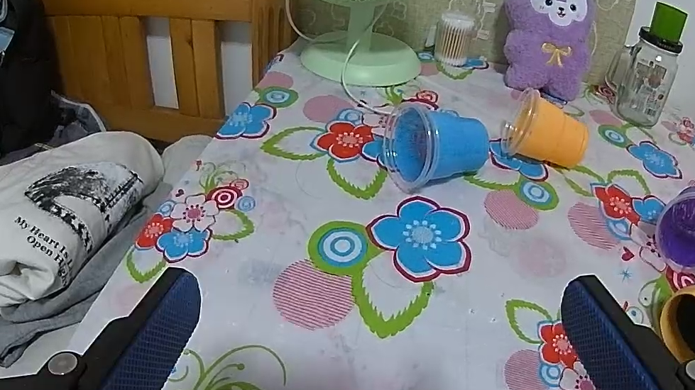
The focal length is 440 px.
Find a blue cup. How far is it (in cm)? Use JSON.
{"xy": [434, 147], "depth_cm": 36.5}
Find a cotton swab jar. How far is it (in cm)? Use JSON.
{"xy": [456, 39], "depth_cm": 65.1}
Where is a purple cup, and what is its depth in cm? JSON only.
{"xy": [691, 228], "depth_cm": 37.4}
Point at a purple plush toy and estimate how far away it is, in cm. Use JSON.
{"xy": [549, 21], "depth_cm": 57.2}
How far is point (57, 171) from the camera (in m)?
0.470
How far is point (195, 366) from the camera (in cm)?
22.5
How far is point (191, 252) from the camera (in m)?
0.302
